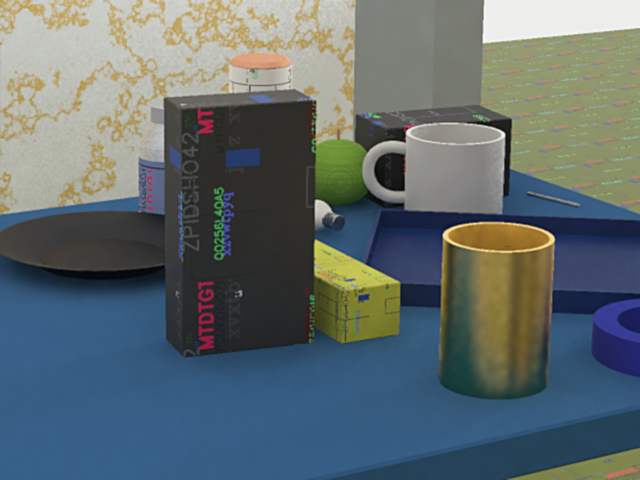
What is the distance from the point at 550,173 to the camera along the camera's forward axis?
520.4 centimetres

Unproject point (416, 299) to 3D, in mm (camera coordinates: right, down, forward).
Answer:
(71, 44, 1427)

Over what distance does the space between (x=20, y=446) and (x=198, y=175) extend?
0.230 metres

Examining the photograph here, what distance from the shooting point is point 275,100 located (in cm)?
129.5

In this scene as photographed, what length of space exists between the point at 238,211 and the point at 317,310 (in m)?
0.112

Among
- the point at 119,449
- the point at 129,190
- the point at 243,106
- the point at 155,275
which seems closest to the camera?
the point at 119,449

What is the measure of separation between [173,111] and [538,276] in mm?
264

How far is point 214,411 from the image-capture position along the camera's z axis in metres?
1.216

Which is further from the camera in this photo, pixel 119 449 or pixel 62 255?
pixel 62 255

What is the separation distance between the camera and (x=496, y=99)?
6148 mm

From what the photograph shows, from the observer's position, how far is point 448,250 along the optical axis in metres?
1.238

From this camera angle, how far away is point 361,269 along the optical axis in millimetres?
1383

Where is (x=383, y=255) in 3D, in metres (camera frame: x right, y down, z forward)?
(0.051, 0.012, 1.547)

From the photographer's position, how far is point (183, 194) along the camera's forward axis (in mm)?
1281

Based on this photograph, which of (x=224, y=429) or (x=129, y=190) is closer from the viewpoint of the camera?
(x=224, y=429)

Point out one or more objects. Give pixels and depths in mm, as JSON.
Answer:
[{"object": "plate", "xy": [89, 244], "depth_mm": 1564}, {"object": "bulb", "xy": [327, 218], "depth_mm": 1604}]

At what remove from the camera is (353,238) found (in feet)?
5.268

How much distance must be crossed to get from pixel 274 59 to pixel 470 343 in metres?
0.484
